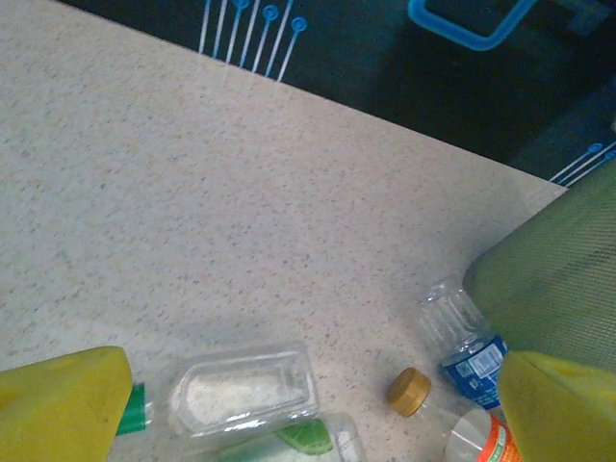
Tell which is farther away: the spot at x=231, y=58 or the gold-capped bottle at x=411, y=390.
the spot at x=231, y=58
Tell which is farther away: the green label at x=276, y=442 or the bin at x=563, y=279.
the bin
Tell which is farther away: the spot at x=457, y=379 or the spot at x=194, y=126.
the spot at x=194, y=126
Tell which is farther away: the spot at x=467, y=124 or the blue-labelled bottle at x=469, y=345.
the spot at x=467, y=124
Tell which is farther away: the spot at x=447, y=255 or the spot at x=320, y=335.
the spot at x=447, y=255
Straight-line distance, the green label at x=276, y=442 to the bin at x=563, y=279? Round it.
27 cm
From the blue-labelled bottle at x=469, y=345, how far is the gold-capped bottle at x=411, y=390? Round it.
8 cm
